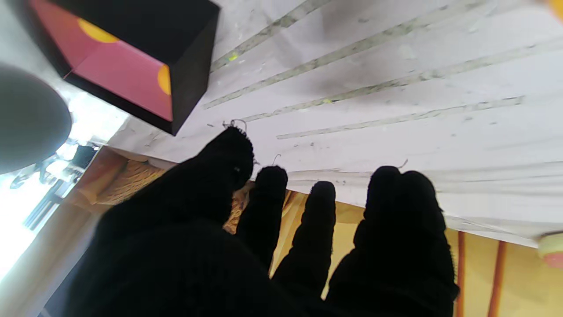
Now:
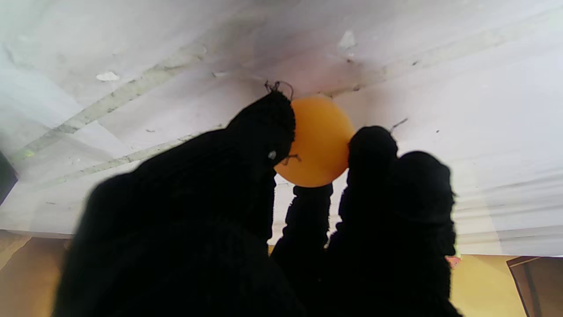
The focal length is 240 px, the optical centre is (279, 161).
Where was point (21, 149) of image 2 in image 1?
[230, 51]
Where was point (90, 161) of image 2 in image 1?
[278, 67]
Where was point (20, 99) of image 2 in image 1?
out of view
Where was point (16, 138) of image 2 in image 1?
[235, 36]
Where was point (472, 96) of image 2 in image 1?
out of view
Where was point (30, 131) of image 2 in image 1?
[251, 27]
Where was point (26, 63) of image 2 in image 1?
out of view
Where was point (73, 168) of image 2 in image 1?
[257, 77]
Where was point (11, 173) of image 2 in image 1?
[207, 81]
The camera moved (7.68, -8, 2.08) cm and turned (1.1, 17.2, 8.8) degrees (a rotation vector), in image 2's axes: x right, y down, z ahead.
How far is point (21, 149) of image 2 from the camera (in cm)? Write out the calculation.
Same point in image 1: (230, 51)
Lens distortion: too large to triangulate
Estimated depth: about 19.0 cm
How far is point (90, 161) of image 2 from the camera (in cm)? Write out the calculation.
Same point in image 1: (278, 67)
Lens distortion: small
Corrected for the turn = (278, 67) rotated by (-1.1, -17.2, -8.8) degrees = (189, 74)
Shift in x = 189 - 90 = 99 px
Pixels from centre = 189 - 279 = -90 px
Depth = (focal length * move right - pixels from centre * move ahead) / shift = (240 * 7.68 - (-90) * 2.08) / 99 = (1843.2 - (-187.2)) / 99 = 2030.4 / 99 = 20.5 cm
